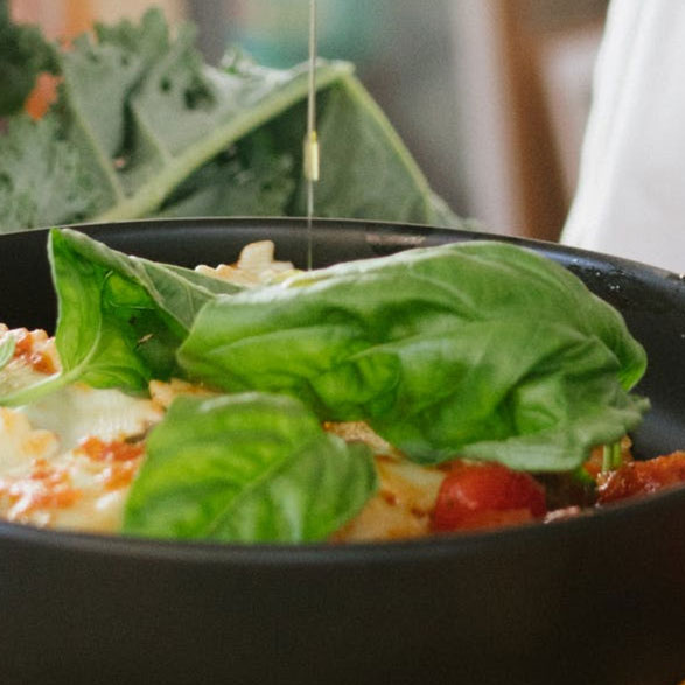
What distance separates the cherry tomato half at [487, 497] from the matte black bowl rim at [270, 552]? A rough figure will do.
0.06 m
